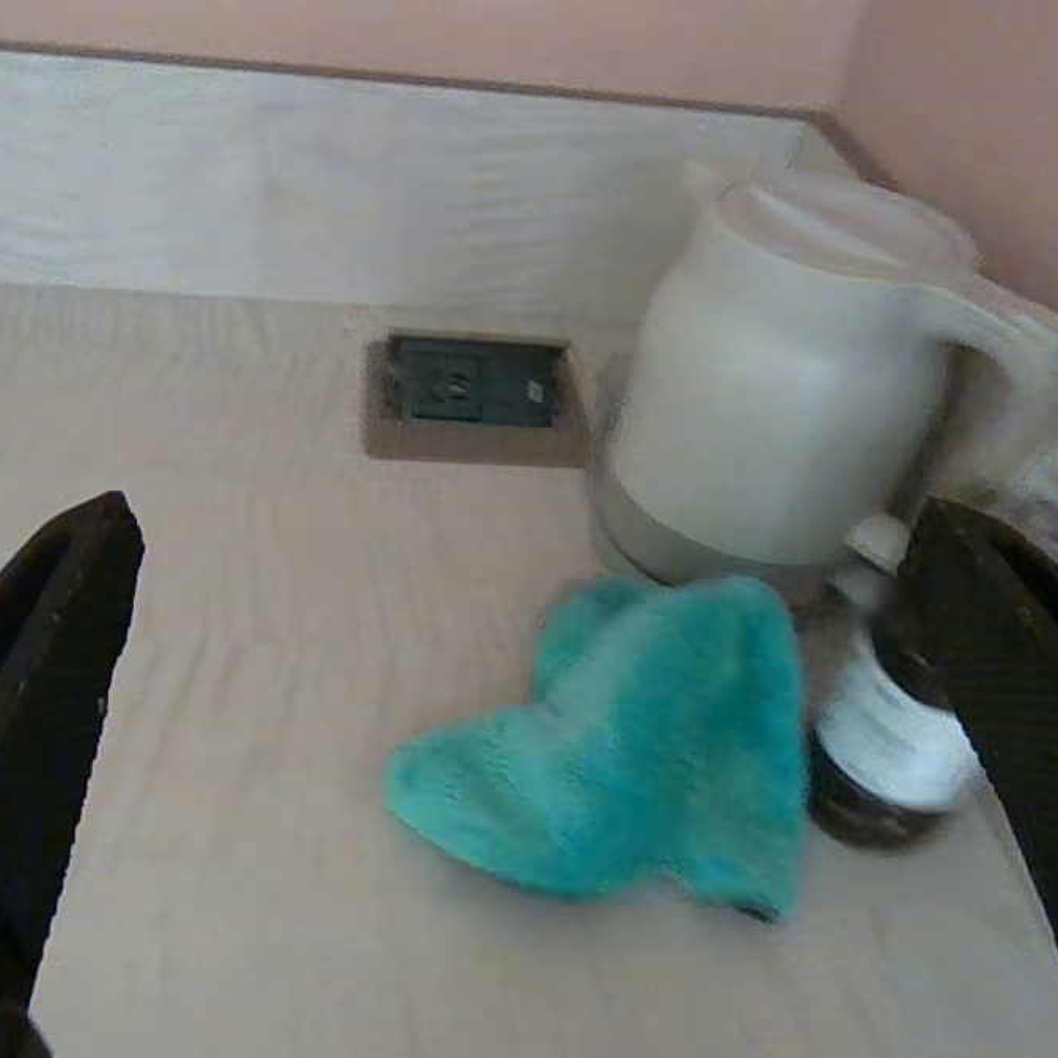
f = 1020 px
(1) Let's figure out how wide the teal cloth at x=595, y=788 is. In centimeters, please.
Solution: 13.6
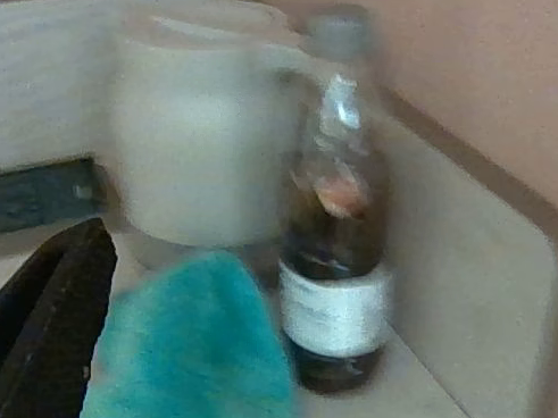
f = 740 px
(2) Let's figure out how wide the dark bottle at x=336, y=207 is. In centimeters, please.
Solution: 5.3
